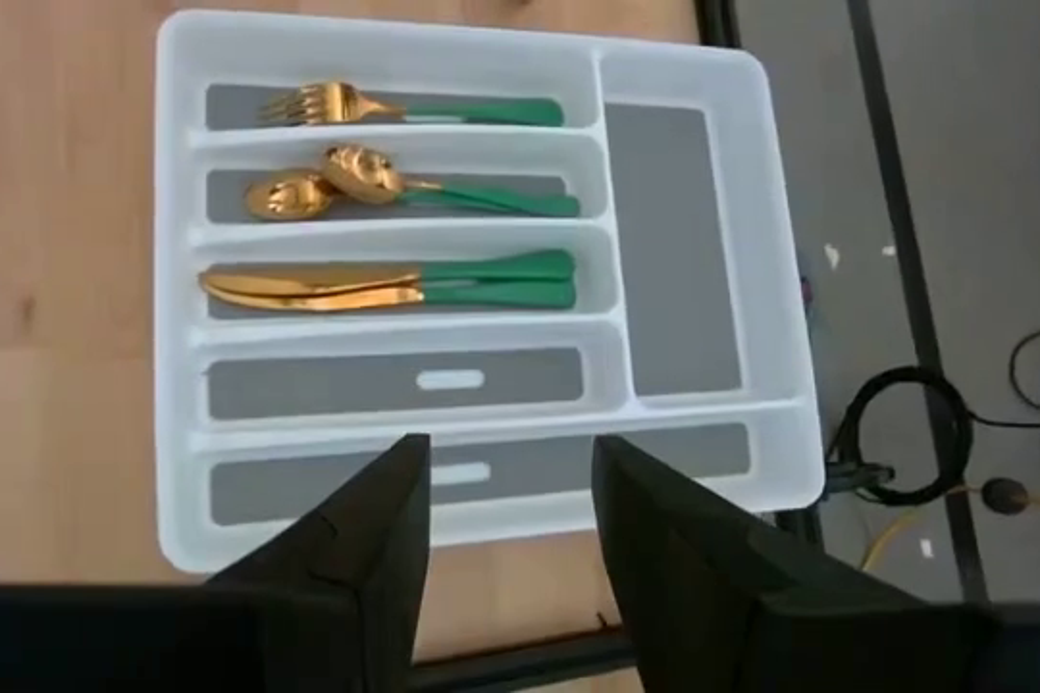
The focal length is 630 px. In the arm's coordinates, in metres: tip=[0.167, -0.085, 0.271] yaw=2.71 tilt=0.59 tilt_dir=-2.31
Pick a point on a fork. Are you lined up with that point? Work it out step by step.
Fork: at (322, 104)
Going straight down, the gripper lands at: (382, 470)
Offset right in the picture ≈ -0.045 m
Offset up in the picture ≈ 0.216 m
Picture right, in the arm's axes = (cos(yaw), sin(yaw)) = (cos(2.71), sin(2.71)) = (-0.908, 0.418)
Picture up, in the arm's axes = (-sin(yaw), cos(yaw)) = (-0.418, -0.908)
Move = offset right × picture right + offset up × picture up = -0.045 × (-0.908, 0.418) + 0.216 × (-0.418, -0.908) = (-0.049, -0.215) m
Target = tip + move = (0.167, -0.085) + (-0.049, -0.215) = (0.118, -0.300) m
Distance to move = √((-0.049)² + (-0.215)²) = 0.221 m
Lined up (within 0.02 m)? 0.221 ≥ 0.02, so no
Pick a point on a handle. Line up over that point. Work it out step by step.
Handle: at (519, 295)
Going straight down, the gripper lands at: (382, 470)
Offset right in the picture ≈ 0.083 m
Offset up in the picture ≈ 0.109 m
Picture right, in the arm's axes = (cos(yaw), sin(yaw)) = (cos(2.71), sin(2.71)) = (-0.908, 0.418)
Picture up, in the arm's axes = (-sin(yaw), cos(yaw)) = (-0.418, -0.908)
Move = offset right × picture right + offset up × picture up = 0.083 × (-0.908, 0.418) + 0.109 × (-0.418, -0.908) = (-0.121, -0.064) m
Target = tip + move = (0.167, -0.085) + (-0.121, -0.064) = (0.046, -0.149) m
Distance to move = √((-0.121)² + (-0.064)²) = 0.137 m
Already lined up (within 0.02 m)? 0.137 ≥ 0.02, so no
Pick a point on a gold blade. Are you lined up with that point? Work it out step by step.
Gold blade: at (395, 295)
Going straight down, the gripper lands at: (382, 470)
Offset right in the picture ≈ 0.004 m
Offset up in the picture ≈ 0.105 m
Picture right, in the arm's axes = (cos(yaw), sin(yaw)) = (cos(2.71), sin(2.71)) = (-0.908, 0.418)
Picture up, in the arm's axes = (-sin(yaw), cos(yaw)) = (-0.418, -0.908)
Move = offset right × picture right + offset up × picture up = 0.004 × (-0.908, 0.418) + 0.105 × (-0.418, -0.908) = (-0.048, -0.094) m
Target = tip + move = (0.167, -0.085) + (-0.048, -0.094) = (0.119, -0.179) m
Distance to move = √((-0.048)² + (-0.094)²) = 0.106 m
Lined up (within 0.02 m)? 0.106 ≥ 0.02, so no
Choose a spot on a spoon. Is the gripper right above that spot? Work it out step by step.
Spoon: at (287, 199)
Going straight down, the gripper lands at: (382, 470)
Offset right in the picture ≈ -0.062 m
Offset up in the picture ≈ 0.161 m
Picture right, in the arm's axes = (cos(yaw), sin(yaw)) = (cos(2.71), sin(2.71)) = (-0.908, 0.418)
Picture up, in the arm's axes = (-sin(yaw), cos(yaw)) = (-0.418, -0.908)
Move = offset right × picture right + offset up × picture up = -0.062 × (-0.908, 0.418) + 0.161 × (-0.418, -0.908) = (-0.011, -0.172) m
Target = tip + move = (0.167, -0.085) + (-0.011, -0.172) = (0.156, -0.257) m
Distance to move = √((-0.011)² + (-0.172)²) = 0.172 m
Lined up (within 0.02 m)? 0.172 ≥ 0.02, so no
